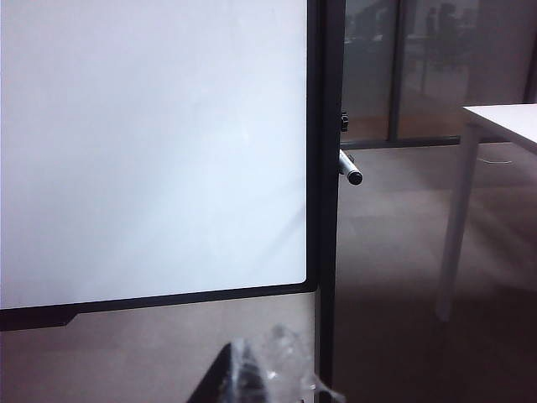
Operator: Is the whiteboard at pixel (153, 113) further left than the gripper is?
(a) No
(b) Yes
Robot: b
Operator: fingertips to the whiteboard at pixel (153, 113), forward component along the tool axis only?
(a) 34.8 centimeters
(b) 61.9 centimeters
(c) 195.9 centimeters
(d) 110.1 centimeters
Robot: a
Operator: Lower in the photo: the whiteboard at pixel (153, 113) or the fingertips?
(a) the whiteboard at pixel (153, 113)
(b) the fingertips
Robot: b
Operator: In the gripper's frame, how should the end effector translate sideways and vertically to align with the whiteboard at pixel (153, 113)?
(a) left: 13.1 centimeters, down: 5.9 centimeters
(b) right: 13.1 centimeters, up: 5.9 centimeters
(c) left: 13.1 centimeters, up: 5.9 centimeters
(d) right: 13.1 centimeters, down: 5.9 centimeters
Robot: a
